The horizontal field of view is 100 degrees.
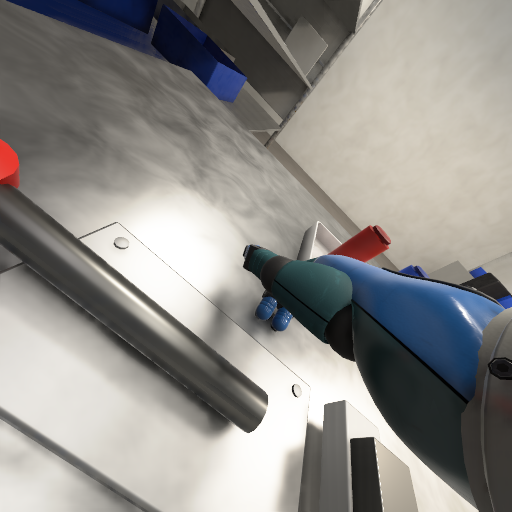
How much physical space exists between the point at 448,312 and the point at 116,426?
120mm

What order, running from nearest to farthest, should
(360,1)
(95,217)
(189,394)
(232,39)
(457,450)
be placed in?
1. (457,450)
2. (189,394)
3. (95,217)
4. (360,1)
5. (232,39)

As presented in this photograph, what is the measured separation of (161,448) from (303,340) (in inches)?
5.56

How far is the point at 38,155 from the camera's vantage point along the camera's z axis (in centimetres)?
14.0

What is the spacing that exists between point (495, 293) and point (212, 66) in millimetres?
4528

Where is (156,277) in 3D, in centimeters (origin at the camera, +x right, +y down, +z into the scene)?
(-6.1, 1.3, 13.1)

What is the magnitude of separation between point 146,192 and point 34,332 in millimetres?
129

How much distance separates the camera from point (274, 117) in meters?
4.181

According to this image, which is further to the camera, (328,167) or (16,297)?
(328,167)

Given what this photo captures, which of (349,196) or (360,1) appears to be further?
(349,196)

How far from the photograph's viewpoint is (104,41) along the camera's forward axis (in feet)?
0.955

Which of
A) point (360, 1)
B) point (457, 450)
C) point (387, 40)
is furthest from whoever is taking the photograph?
point (387, 40)

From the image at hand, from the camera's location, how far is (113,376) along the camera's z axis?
0.092m

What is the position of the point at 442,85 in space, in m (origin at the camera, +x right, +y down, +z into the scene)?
(2.869, -2.623, 3.286)

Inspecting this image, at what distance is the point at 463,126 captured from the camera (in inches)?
135.28

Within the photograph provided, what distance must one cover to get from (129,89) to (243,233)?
0.748 feet

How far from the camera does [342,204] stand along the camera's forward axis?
458.8 cm

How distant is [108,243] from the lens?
0.407ft

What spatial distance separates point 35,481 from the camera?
0.241 ft

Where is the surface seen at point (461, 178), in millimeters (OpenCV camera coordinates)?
(3621, -1366, 3764)

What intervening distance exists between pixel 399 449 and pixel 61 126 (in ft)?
1.323

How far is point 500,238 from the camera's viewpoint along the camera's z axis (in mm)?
4021

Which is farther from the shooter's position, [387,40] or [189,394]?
[387,40]
